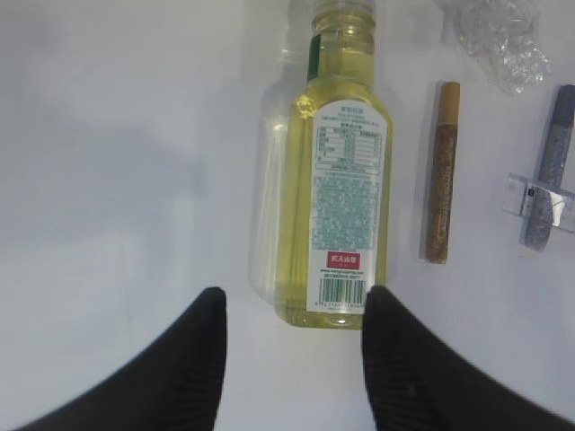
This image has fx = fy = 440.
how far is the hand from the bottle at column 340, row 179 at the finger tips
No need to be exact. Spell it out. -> Thirteen centimetres
